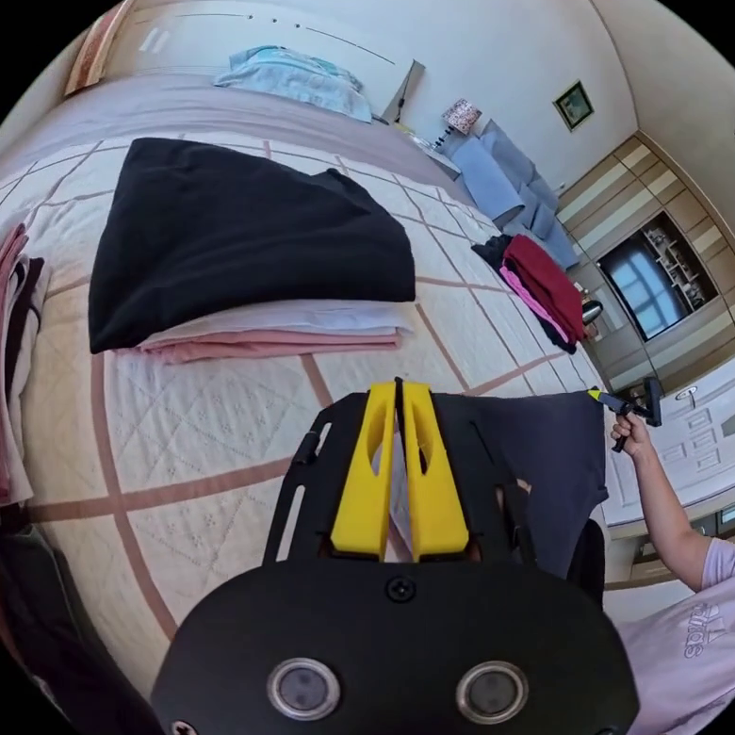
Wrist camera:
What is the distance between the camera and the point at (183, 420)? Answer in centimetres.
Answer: 15.8 centimetres
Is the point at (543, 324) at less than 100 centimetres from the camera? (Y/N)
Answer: Y
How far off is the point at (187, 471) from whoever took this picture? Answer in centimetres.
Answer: 14.3 centimetres
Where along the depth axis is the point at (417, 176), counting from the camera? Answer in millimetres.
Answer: 752 millimetres
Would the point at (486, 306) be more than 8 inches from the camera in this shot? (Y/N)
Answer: Y
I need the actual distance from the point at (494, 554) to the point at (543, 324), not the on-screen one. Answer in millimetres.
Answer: 727 millimetres
